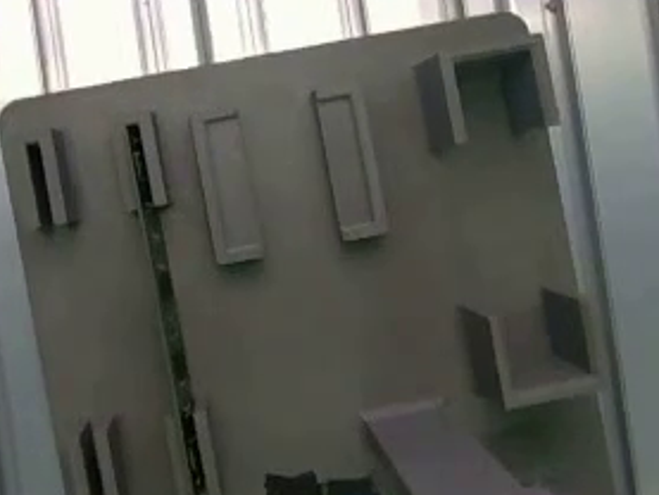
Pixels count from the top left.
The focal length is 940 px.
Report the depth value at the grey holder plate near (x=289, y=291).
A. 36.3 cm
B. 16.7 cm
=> A
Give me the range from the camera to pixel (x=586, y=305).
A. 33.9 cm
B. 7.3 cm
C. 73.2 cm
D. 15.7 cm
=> A
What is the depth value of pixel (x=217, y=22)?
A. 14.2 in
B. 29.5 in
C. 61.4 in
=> A
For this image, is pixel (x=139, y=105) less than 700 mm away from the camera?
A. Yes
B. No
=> A
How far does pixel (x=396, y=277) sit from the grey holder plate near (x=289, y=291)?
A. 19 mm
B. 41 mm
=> B
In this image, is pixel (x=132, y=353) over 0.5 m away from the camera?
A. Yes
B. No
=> B
